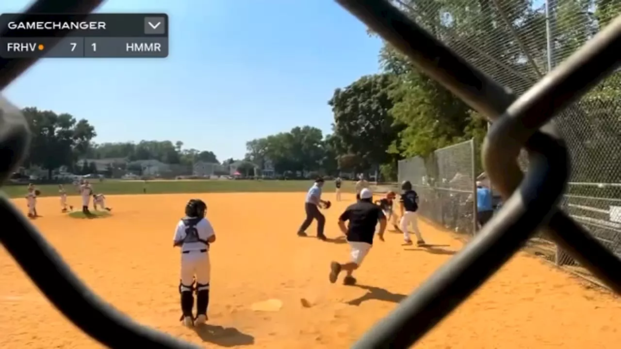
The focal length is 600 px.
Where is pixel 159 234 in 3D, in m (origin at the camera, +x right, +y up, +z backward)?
(-3.95, -1.58, -15.83)

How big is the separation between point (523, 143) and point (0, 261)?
39.8ft

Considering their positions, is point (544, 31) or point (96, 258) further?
point (96, 258)

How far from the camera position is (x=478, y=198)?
11.8 metres

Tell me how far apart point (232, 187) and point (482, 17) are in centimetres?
5115

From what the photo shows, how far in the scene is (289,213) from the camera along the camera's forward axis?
23.2 metres

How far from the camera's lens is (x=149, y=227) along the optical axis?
1817cm

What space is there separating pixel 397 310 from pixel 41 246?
1.30ft

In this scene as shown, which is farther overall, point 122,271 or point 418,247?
point 418,247

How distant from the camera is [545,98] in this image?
2.22 ft

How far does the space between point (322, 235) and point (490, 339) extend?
8.53 m

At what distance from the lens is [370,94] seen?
192ft

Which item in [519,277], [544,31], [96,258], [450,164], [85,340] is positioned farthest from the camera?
[450,164]

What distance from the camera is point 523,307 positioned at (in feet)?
22.4

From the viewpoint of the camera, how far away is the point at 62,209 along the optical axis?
26547 mm

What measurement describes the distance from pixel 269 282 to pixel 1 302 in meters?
3.49

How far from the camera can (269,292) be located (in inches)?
312

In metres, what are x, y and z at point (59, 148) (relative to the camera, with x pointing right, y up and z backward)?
(-19.86, 2.10, -47.94)

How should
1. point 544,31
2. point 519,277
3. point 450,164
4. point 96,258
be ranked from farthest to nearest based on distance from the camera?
point 450,164 > point 96,258 > point 519,277 > point 544,31

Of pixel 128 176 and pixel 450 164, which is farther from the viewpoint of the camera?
pixel 128 176

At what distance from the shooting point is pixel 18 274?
9.76 meters

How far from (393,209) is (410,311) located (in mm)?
19428

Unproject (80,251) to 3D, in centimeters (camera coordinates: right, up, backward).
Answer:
(-477, -160, -1252)
